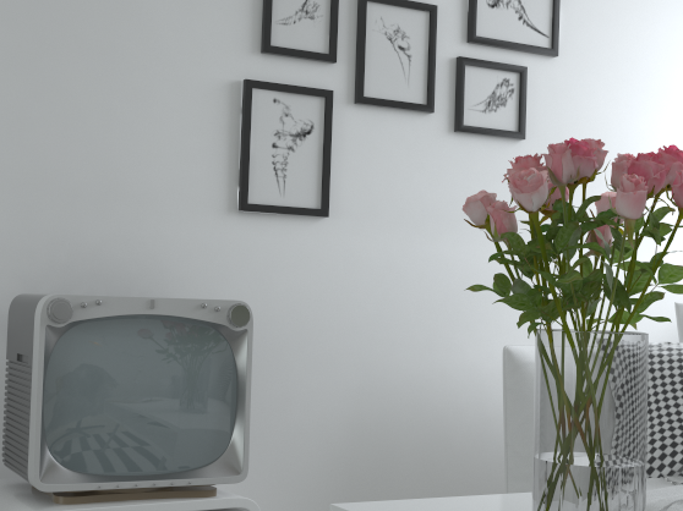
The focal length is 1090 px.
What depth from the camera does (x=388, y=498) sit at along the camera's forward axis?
2682mm

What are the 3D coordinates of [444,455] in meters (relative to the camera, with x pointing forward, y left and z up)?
(2.77, -0.26, -0.50)

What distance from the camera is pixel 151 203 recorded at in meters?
2.39

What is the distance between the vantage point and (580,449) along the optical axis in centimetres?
158

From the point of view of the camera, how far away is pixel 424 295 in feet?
9.02

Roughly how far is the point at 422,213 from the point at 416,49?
0.41 m

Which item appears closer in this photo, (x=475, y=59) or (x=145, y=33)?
(x=145, y=33)

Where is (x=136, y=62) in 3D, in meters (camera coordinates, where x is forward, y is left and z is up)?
(2.38, 0.46, 0.43)

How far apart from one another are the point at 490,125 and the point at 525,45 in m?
0.25

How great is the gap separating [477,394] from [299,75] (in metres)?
0.94

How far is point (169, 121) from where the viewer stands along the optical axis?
2.42m

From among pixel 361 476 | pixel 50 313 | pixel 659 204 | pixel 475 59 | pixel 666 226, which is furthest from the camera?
pixel 659 204

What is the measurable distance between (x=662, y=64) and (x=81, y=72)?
1.71 meters

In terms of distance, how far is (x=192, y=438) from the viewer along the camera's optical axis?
2.03 meters

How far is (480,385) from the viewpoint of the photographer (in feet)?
9.28

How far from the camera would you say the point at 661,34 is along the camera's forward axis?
317 cm

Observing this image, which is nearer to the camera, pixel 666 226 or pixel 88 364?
pixel 666 226

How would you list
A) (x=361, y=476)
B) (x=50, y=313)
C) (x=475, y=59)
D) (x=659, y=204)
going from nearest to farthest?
(x=50, y=313) → (x=361, y=476) → (x=475, y=59) → (x=659, y=204)

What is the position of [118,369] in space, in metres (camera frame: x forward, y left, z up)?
(1.96, 0.41, -0.21)

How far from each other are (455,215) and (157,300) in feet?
3.44

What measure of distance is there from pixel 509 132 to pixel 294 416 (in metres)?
0.95

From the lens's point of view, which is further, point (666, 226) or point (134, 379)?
point (134, 379)

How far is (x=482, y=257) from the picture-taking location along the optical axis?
2842 mm
